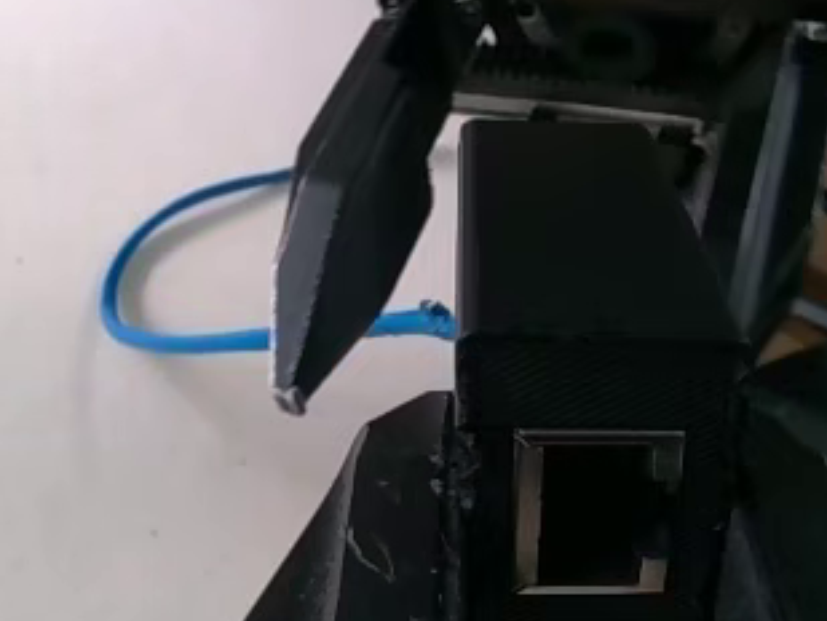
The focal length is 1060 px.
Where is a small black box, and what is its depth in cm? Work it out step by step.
Location: (574, 579)
Endpoints: (462, 507), (727, 512)
Size in pixels = √((727 − 462)² + (512 − 507)²) = 265 px
Actual size ≈ 2.0 cm
Distance = focal length × actual size ÷ size in pixels = 1060 × 2.0 ÷ 265 = 8.0 cm
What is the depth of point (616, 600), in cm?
8.0
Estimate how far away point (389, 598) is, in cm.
6.6
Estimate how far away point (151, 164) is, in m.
0.416
